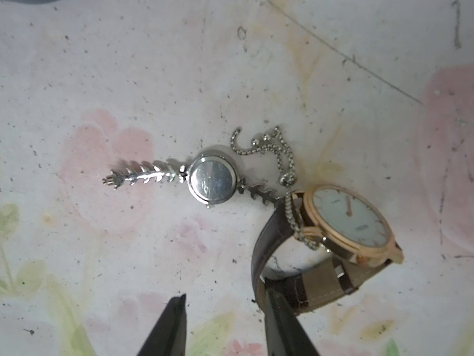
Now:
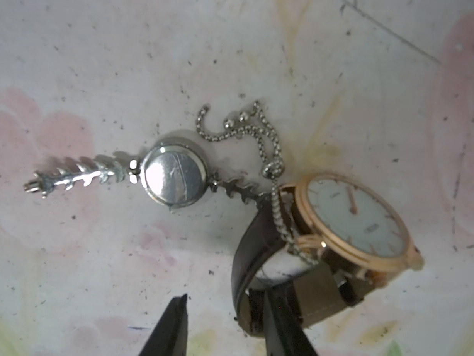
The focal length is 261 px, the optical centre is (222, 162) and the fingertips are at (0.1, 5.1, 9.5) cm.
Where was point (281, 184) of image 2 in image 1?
[293, 190]
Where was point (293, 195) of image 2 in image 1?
[302, 199]
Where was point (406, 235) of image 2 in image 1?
[390, 234]
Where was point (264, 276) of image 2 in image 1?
[277, 268]
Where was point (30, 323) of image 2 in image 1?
[87, 292]
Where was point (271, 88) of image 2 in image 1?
[288, 117]
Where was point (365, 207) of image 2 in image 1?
[359, 211]
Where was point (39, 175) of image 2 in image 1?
[113, 172]
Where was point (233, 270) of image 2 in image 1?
[252, 260]
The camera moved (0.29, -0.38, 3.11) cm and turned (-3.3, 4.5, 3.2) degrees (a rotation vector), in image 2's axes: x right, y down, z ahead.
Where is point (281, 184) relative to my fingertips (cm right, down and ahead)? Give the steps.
In image 1: (293, 190)
Lens distortion: small
Without the rotation = (293, 190) rotated by (3.3, -4.5, -3.2) degrees = (272, 171)
Disparity in y = 171 − 184 = -13 px
Pixels from centre = 171 − 162 = 9 px
Depth = (focal length × move down − pixels from centre × move ahead) / disparity = (261 × (-0.38) − 9 × 3.11) / (-13) = (-99.18 − 27.99) / (-13) = -127.17 / (-13) = 9.8 cm
Right of the camera = (x − centre x) × depth / focal length = (281 − 222) × 9.8 / 261 = 2.2 cm
Down from the camera = (y − centre y) × depth / focal length = (184 − 162) × 9.8 / 261 = 0.8 cm
Offset = (right, down, depth) − fingertips = (2.2, 0.8, 9.8) − (0.1, 5.1, 9.5) = (2.1, -4.3, 0.3) cm
Between the fingers? no
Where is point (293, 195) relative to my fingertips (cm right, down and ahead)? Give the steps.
In image 1: (302, 199)
Lens distortion: small
Without the rotation = (302, 199) rotated by (3.3, -4.5, -3.2) degrees = (281, 179)
Disparity in y = 179 − 195 = -16 px
Pixels from centre = 179 − 162 = 17 px
Depth = (focal length × move down − pixels from centre × move ahead) / disparity = (261 × (-0.38) − 17 × 3.11) / (-16) = (-99.18 − 52.87) / (-16) = -152.05 / (-16) = 9.5 cm
Right of the camera = (x − centre x) × depth / focal length = (293 − 222) × 9.5 / 261 = 2.6 cm
Down from the camera = (y − centre y) × depth / focal length = (195 − 162) × 9.5 / 261 = 1.2 cm
Offset = (right, down, depth) − fingertips = (2.6, 1.2, 9.5) − (0.1, 5.1, 9.5) = (2.5, -3.9, 0.0) cm
Between the fingers? no
